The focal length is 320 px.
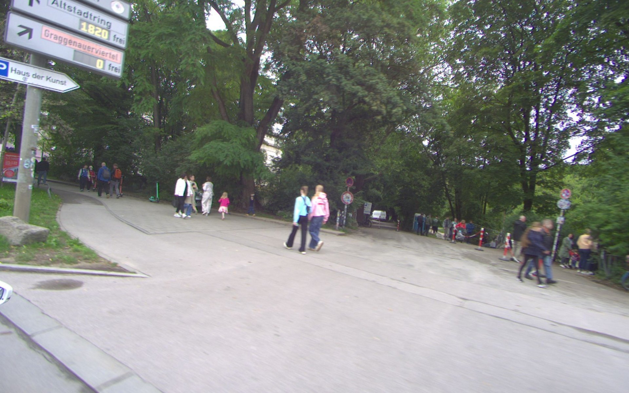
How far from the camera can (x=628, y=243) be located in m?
9.99

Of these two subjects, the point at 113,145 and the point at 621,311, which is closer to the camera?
the point at 621,311

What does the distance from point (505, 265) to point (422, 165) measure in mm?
32145

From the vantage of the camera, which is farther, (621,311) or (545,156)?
(545,156)

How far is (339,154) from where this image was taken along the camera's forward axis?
1429 centimetres

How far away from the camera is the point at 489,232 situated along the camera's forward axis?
3729cm

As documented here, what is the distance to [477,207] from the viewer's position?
37152mm

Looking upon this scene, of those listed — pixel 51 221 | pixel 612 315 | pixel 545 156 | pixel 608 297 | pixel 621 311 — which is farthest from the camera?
pixel 545 156

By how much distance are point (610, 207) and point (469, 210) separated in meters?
27.7

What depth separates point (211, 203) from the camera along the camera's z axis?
46.8 feet

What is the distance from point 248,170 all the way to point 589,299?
13952 millimetres

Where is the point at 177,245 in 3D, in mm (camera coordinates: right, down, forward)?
(-3217, 900, 7493)

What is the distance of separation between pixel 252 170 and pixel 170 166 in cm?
591

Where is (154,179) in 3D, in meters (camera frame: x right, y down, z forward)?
(-10.08, -1.56, 20.18)

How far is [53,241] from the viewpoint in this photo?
570 centimetres

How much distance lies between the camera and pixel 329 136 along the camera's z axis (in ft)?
43.4

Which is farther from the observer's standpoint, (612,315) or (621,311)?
(621,311)

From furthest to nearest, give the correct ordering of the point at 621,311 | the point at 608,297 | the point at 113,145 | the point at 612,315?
the point at 113,145, the point at 608,297, the point at 621,311, the point at 612,315

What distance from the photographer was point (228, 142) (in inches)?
628

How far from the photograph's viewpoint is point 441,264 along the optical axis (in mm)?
9269

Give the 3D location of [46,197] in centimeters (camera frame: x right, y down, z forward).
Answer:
(-1048, -28, 1259)

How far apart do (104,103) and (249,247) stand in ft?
82.2

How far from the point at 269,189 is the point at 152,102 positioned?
7146 millimetres
